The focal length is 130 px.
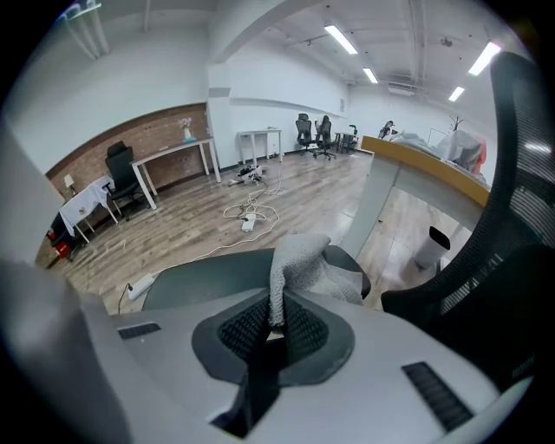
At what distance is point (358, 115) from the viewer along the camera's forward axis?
147.81 inches

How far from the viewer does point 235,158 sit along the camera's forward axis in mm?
2604

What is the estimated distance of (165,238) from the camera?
106.8 centimetres

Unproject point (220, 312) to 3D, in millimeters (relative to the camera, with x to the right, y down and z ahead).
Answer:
(-31, 48, 60)

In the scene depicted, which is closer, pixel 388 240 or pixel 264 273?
pixel 264 273

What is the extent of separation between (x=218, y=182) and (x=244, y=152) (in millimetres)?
1197

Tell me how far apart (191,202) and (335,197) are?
189.9cm

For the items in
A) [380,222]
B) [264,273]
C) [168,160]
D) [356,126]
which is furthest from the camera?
[356,126]

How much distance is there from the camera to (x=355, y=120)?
12.964 ft

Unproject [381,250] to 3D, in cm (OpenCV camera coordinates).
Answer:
(84.5, 20.9, 89.7)

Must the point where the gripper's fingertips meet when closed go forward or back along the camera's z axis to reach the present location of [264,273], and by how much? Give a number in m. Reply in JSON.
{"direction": "forward", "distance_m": 0.019}

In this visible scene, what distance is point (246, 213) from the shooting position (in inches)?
52.28

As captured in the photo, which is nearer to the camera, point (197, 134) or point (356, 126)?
point (197, 134)

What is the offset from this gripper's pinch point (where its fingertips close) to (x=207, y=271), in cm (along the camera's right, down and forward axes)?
(-6.8, -0.2, 1.9)

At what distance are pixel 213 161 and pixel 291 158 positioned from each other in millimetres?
2174

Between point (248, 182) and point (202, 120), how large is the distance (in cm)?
164.0

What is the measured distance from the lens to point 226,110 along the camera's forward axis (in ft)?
6.383

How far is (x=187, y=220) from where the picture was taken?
1.270 meters

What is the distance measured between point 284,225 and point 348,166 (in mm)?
2575

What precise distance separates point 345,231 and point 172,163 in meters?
2.954

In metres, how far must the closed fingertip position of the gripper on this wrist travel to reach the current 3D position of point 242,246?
0.932

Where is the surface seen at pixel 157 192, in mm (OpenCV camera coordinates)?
(-2319, -608, 1955)

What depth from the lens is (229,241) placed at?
1.033 metres

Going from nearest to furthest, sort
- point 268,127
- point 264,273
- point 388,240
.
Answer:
point 264,273 < point 388,240 < point 268,127

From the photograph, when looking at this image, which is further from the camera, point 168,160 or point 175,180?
point 175,180

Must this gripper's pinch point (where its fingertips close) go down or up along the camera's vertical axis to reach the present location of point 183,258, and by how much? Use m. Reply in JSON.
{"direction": "down", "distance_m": 0.219}

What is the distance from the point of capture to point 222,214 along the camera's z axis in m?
1.332
